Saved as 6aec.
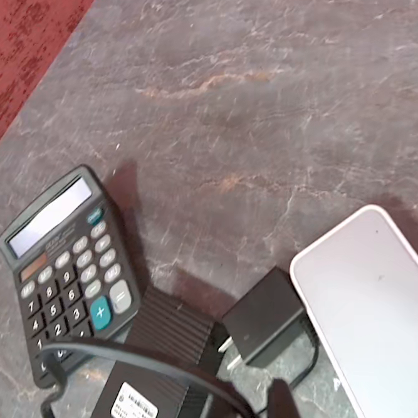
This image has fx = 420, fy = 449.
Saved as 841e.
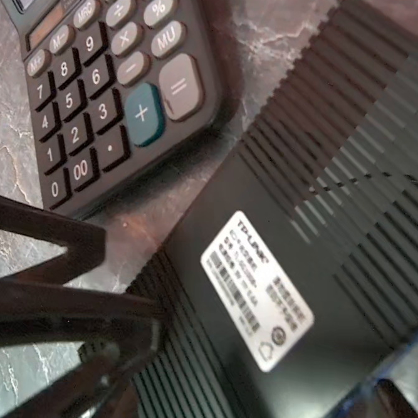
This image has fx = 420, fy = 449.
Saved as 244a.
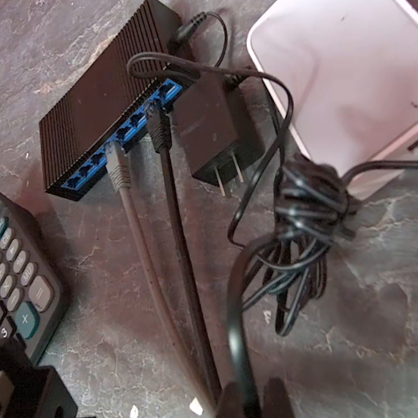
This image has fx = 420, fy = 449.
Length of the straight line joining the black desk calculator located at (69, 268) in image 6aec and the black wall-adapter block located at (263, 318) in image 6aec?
around 19.7 centimetres

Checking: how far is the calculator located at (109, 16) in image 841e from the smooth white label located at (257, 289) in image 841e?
around 13.8 centimetres

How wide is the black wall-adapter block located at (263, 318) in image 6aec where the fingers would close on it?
around 4.9 centimetres

